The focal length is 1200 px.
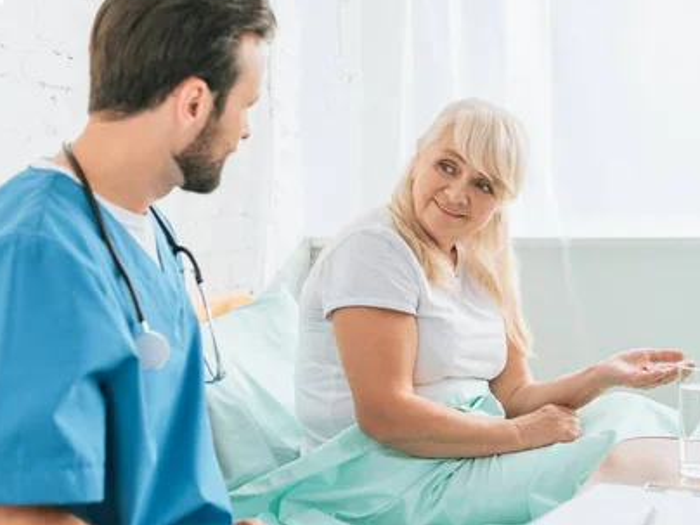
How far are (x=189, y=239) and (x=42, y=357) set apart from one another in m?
1.56

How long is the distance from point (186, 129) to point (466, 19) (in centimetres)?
180

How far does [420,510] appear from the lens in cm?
185

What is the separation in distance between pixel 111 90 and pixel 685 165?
6.05ft

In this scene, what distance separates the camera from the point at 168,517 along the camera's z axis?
47.6 inches

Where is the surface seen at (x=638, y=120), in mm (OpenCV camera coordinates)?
(668, -329, 2767)

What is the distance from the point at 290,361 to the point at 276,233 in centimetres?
75

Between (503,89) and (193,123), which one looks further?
(503,89)

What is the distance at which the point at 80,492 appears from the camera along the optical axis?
1028 mm

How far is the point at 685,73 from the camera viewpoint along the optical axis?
2.71m

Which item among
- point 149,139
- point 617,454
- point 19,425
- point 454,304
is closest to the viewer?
point 19,425

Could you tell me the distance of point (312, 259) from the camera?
2.95 metres

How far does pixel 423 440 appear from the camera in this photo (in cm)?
186

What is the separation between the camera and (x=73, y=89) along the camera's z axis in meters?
2.12

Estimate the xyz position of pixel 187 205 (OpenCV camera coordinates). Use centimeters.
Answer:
(-34, -12, 257)

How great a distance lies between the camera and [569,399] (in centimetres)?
204

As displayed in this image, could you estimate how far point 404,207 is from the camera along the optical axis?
2.04 meters

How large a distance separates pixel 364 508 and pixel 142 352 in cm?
80

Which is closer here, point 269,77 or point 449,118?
point 449,118

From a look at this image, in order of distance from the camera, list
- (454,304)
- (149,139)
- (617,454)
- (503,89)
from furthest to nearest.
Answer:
(503,89)
(454,304)
(617,454)
(149,139)

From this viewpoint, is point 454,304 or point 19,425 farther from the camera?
point 454,304

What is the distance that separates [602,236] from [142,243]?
1685 millimetres

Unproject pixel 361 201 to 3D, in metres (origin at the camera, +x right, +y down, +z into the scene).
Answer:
(0.03, -0.15, 3.06)
